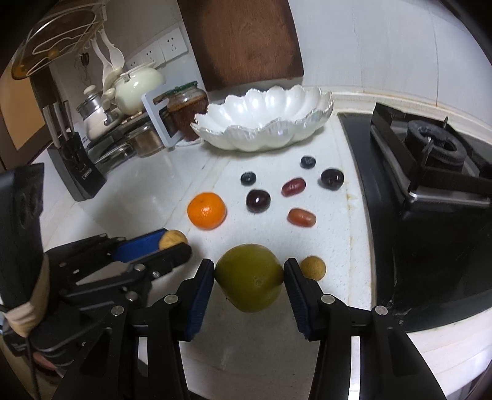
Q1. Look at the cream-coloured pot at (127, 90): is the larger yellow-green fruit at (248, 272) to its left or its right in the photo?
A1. Right

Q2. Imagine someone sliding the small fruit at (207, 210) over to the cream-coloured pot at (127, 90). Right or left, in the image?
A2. Left

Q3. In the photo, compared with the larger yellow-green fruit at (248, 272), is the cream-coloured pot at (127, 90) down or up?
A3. Up

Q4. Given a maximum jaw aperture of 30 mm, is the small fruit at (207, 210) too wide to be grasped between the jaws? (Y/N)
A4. Y

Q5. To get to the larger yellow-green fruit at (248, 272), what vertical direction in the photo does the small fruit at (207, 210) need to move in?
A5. Down

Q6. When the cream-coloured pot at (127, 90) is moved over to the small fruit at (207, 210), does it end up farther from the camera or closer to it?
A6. Closer

